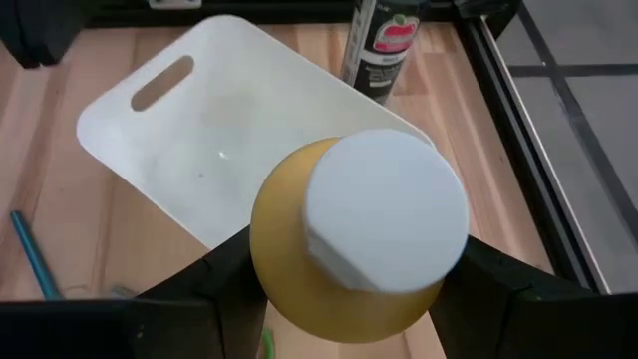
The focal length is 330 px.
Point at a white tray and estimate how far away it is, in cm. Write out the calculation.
Position in the image: (195, 149)
Endpoints: (180, 224), (309, 62)
Span in the image = sqrt((309 - 180)^2 + (224 - 62)^2) = 207 px
Physical span ≈ 15.8 cm
Distance = focal length * physical span / span in the image = 330 * 15.8 / 207 = 25.2 cm
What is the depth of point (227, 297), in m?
0.063
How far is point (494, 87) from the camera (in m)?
0.324
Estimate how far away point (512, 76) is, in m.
1.577
